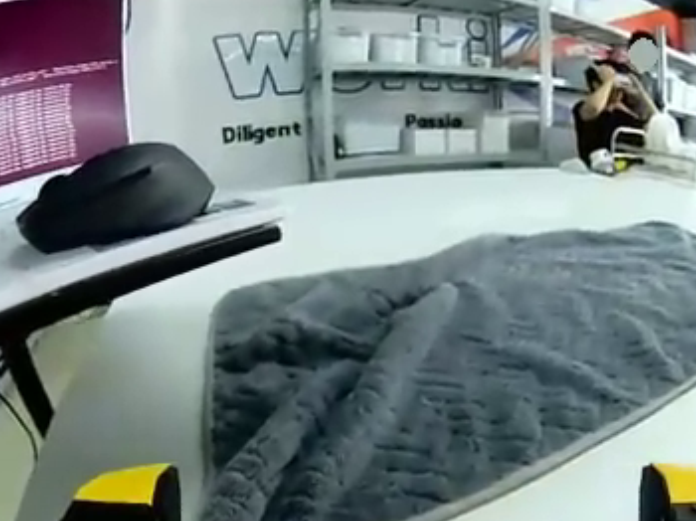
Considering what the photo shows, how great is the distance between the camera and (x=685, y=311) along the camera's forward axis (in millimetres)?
287

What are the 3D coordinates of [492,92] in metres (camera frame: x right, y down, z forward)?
(1.130, -1.392, 3.099)

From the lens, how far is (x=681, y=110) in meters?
3.095

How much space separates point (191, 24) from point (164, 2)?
26.7 cm

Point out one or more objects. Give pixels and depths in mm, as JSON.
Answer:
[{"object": "spread grey towel", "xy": [460, 358], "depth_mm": 262}]

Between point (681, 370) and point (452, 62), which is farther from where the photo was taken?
point (452, 62)

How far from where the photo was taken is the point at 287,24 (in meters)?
2.567

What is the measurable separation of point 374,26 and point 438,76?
2.054ft

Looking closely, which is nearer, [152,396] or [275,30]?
[152,396]

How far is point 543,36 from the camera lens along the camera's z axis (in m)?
2.387

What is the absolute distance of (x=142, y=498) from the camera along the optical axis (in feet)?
0.271

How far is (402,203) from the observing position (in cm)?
82.7

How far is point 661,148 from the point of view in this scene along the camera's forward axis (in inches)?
48.03

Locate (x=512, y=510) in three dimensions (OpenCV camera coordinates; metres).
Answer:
(0.070, 0.112, 0.154)

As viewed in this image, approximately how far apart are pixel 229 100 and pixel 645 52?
117.35 inches

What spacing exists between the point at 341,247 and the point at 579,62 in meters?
3.276

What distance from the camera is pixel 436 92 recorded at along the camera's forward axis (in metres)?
2.986

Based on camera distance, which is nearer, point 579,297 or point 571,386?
point 571,386
